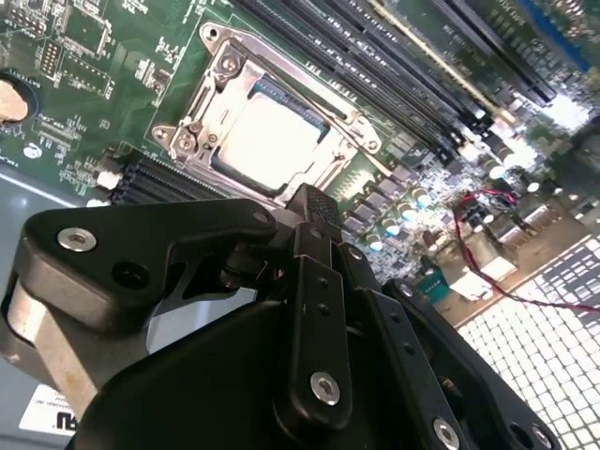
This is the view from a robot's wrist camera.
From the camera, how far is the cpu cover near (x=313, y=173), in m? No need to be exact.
0.20 meters
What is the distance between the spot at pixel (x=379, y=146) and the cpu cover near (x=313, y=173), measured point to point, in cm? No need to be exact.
4 centimeters
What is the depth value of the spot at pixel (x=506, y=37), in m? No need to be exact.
0.17 meters
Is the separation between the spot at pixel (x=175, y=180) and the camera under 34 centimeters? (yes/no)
Yes
